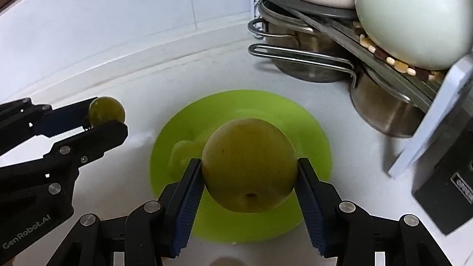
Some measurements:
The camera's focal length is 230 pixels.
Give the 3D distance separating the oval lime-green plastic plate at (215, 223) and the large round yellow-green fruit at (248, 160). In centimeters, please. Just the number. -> 14.9
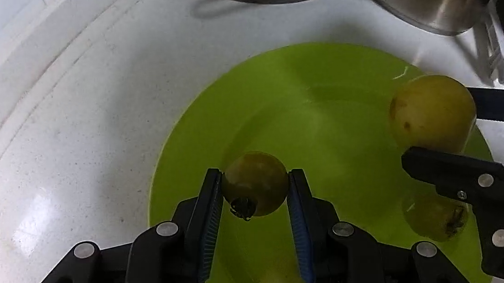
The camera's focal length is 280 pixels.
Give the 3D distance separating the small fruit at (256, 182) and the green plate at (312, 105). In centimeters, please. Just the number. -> 9.3
